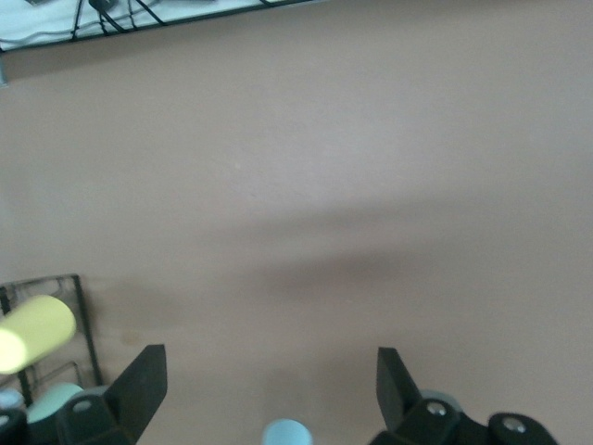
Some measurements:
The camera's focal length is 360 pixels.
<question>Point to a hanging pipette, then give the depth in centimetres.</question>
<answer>I'd need a view that shows the hanging pipette, and this one doesn't.</answer>
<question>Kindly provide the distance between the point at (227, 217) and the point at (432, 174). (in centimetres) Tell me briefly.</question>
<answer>Best guess: 30.4 cm.</answer>
